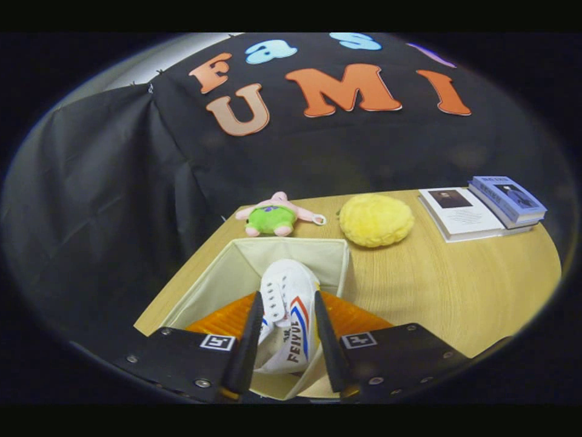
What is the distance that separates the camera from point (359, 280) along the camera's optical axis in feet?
0.989

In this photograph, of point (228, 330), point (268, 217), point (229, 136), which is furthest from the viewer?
point (229, 136)

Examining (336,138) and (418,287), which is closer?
(418,287)

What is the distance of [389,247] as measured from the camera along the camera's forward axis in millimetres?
342

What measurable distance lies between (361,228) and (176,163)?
81.1cm

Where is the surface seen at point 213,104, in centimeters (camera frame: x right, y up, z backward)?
(-27.8, 46.6, -58.1)

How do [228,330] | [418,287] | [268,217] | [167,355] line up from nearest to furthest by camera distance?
1. [167,355]
2. [228,330]
3. [418,287]
4. [268,217]

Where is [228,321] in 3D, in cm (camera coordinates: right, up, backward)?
(-3.5, -6.0, -9.4)

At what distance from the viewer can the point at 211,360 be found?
0.173 feet

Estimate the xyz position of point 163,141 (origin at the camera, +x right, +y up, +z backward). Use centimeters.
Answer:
(-56.0, 38.3, -65.5)

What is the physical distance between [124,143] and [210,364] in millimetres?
867

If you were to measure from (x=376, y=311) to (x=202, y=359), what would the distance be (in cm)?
26.4

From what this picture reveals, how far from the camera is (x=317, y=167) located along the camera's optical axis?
25.34 inches

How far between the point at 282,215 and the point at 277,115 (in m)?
0.385

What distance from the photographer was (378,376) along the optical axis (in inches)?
1.72

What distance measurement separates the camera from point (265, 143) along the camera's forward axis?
2.121ft

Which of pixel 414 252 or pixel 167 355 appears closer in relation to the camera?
pixel 167 355

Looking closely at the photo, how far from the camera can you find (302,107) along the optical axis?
53.9 cm

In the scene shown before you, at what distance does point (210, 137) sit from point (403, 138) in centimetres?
72.7

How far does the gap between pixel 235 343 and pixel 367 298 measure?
255 mm

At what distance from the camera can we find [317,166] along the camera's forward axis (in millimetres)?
641

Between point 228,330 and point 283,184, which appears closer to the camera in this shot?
point 228,330

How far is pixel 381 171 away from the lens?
0.569 m
